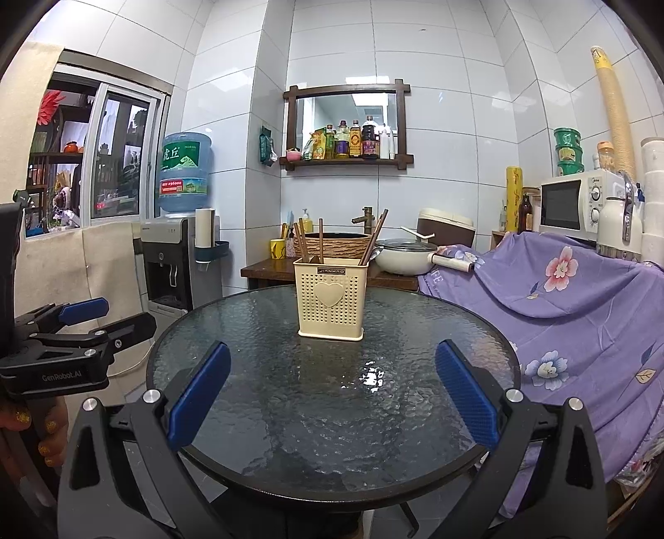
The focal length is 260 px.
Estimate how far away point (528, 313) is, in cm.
61.6
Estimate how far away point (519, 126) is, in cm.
104.8
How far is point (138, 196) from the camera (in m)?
1.01
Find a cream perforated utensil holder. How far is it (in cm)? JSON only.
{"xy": [330, 289], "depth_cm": 48.3}
